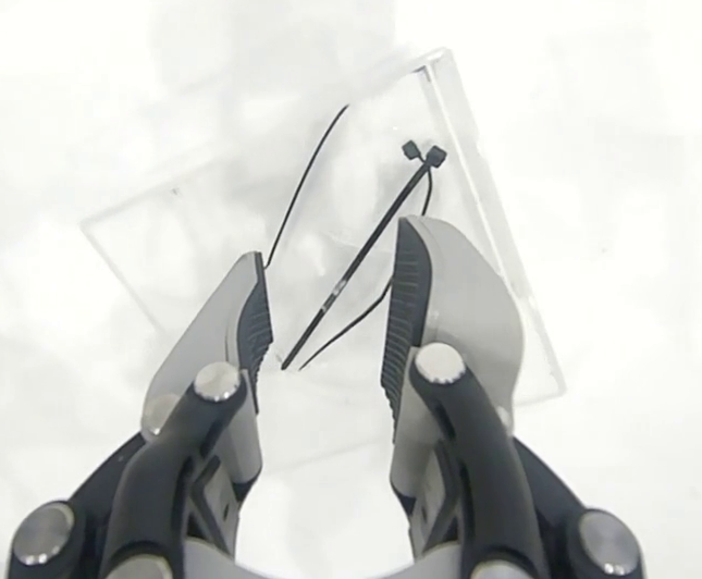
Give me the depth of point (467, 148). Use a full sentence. From where the picture was taken, point (467, 148) is about 14.2 cm away.
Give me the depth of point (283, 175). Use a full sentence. From where the picture was taken, point (283, 175) is about 14.9 cm away.
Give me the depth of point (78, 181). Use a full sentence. From where the picture was taken, point (78, 181) is about 15.3 cm away.
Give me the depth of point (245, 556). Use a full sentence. From where the picture was taken, point (245, 556) is about 25.3 cm away.
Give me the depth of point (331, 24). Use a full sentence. From where the picture was taken, point (331, 24) is about 12.6 cm away.
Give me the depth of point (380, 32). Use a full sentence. From where the picture was taken, point (380, 32) is about 12.7 cm away.
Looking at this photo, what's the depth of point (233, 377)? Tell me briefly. The depth at point (233, 377) is 8.7 cm.
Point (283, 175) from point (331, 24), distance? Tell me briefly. distance from point (283, 175) to point (331, 24) is roughly 4.6 cm
